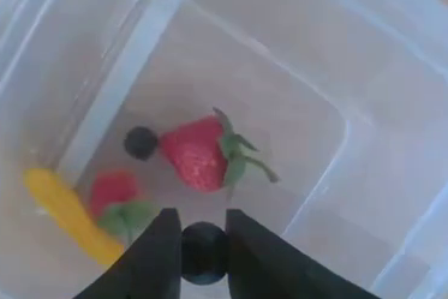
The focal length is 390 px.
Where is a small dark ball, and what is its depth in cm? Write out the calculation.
Location: (141, 143)
Edge pixels: (126, 135), (155, 150)
Size in the image = sqrt((155 - 126)^2 + (150 - 135)^2) = 33 px
Real size ≈ 1.5 cm
Depth = focal length * real size / size in the image = 390 * 1.5 / 33 = 17.7 cm
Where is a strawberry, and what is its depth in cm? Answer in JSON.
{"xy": [202, 147], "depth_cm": 16.5}
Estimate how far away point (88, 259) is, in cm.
20.0
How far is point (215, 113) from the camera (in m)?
0.185
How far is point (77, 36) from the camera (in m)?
0.180
